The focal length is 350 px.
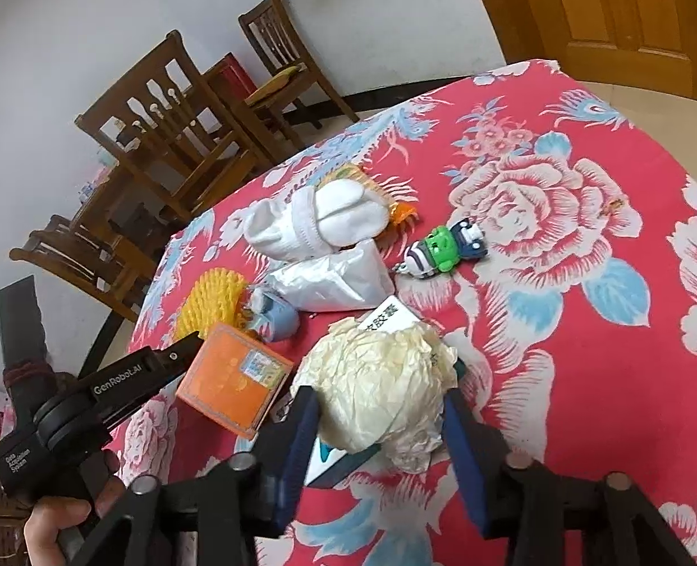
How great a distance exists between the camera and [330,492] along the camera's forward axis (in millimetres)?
144

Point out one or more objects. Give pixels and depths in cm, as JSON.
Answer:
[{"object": "crumpled paper ball", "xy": [384, 385], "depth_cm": 10.7}, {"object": "orange box", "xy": [235, 382], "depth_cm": 15.5}, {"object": "small white box", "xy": [389, 318], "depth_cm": 16.0}]

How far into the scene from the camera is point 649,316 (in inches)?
4.24

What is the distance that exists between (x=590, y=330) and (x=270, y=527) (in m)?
0.142

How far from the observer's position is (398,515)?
0.398 feet

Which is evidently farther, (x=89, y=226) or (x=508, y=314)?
(x=89, y=226)

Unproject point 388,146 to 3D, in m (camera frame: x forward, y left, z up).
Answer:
(0.302, -0.035, 0.127)

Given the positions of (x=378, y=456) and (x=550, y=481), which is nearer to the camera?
(x=550, y=481)

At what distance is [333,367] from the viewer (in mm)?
118

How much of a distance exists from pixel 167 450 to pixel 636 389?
0.307 metres

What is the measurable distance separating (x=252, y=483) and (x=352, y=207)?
0.524 ft

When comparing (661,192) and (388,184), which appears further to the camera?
(388,184)

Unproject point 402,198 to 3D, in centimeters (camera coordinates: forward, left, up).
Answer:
(24.2, -3.8, 6.1)

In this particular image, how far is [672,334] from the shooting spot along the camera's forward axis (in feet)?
0.318

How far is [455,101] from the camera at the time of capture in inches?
11.71

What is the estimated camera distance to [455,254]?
0.567ft

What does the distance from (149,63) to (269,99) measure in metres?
0.789

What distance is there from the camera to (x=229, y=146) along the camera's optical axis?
1161 mm
